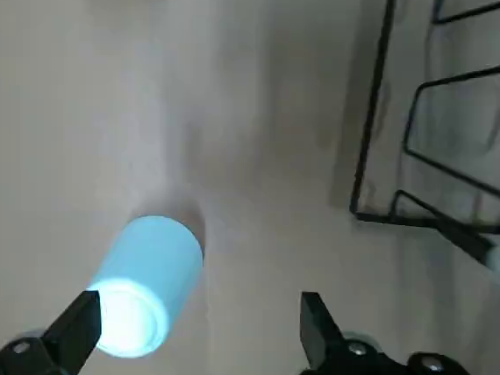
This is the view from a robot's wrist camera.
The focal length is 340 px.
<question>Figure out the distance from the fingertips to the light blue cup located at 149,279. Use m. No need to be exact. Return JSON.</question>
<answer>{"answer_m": 0.06}</answer>
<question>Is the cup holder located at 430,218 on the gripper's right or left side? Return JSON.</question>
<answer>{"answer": "right"}</answer>
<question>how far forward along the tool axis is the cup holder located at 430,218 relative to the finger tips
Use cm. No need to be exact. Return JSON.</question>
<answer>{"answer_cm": 9}</answer>
